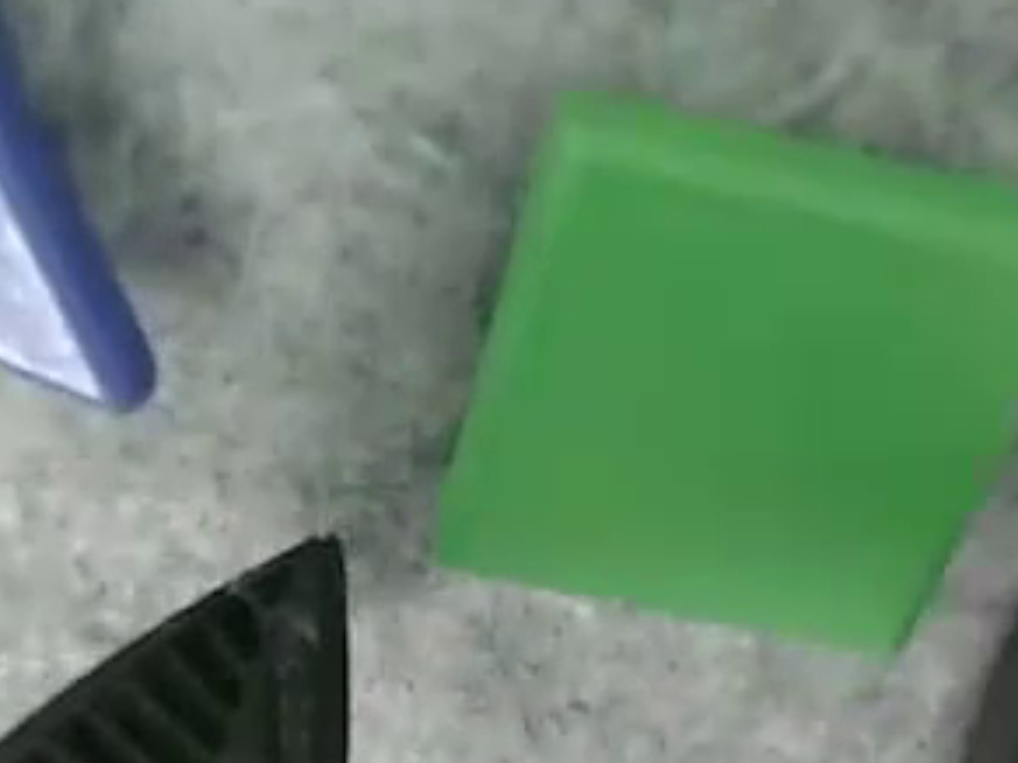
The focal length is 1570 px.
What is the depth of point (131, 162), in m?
0.11
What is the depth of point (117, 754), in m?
0.10
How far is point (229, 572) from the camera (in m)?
0.12
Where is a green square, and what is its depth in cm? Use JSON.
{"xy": [771, 351], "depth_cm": 10.1}
